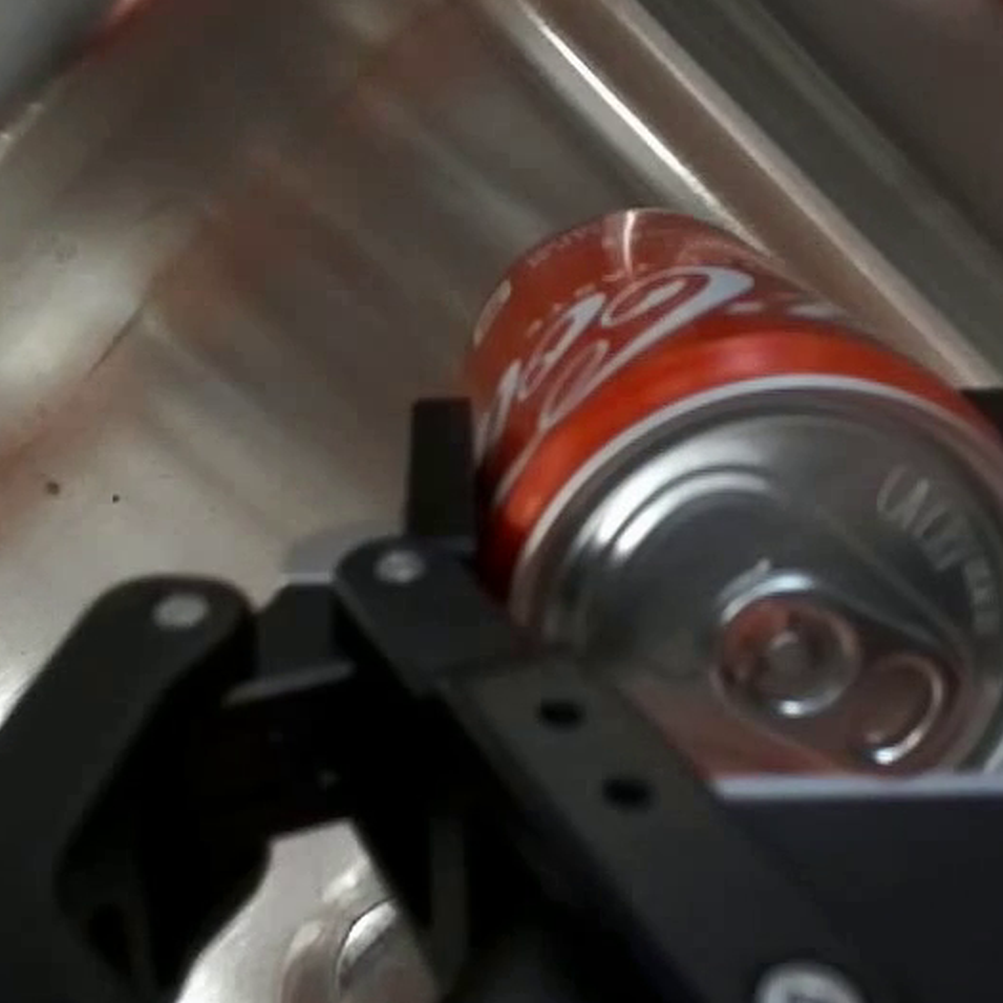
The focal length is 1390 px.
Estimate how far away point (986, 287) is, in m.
0.288
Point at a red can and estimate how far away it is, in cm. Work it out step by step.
Pixel: (791, 547)
Endpoints: (657, 683), (887, 343)
Apparent size = sqrt((887 - 657)^2 + (683 - 343)^2) = 410 px
True size: about 4.2 cm
Distance = focal length * true size / apparent size = 1390 * 4.2 / 410 = 14.2 cm
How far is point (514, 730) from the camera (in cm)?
9.3
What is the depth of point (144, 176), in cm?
28.3
